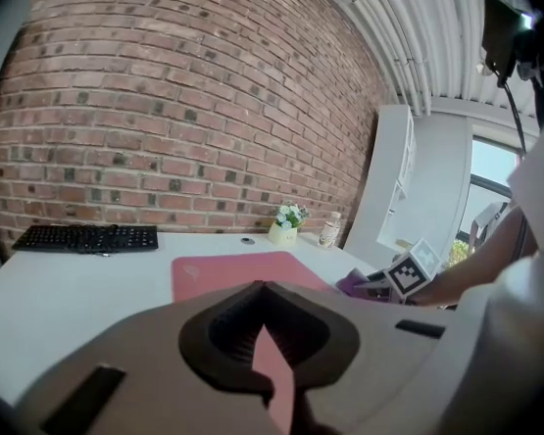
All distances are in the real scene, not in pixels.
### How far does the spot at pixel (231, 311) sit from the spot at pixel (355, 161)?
Approximately 1308 mm

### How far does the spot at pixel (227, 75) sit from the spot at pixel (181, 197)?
Approximately 467 mm

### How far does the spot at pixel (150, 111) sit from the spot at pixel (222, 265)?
Approximately 510 mm

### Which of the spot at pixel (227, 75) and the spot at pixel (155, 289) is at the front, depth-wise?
The spot at pixel (155, 289)

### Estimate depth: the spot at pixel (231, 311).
Approximately 72 mm

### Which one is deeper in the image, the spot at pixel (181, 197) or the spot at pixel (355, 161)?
The spot at pixel (355, 161)

